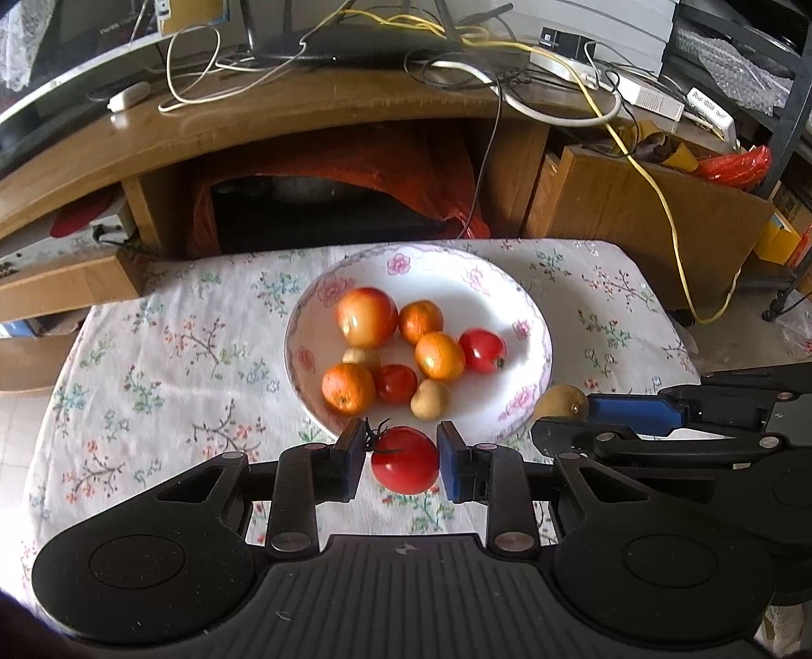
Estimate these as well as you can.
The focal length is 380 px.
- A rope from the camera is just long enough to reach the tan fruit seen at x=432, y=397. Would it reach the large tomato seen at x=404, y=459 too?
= yes
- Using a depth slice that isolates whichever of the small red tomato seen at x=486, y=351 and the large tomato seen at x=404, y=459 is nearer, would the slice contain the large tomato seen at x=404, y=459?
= yes
